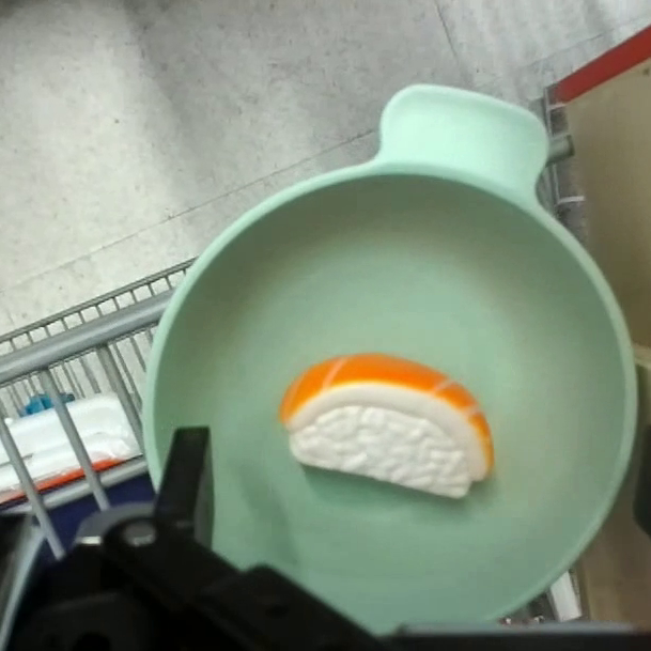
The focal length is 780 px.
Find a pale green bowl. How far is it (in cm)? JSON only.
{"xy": [397, 253], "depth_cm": 19.9}
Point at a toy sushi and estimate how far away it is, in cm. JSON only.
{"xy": [390, 455], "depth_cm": 21.2}
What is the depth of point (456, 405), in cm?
20.4
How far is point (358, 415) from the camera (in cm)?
21.0
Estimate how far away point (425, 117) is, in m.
0.18
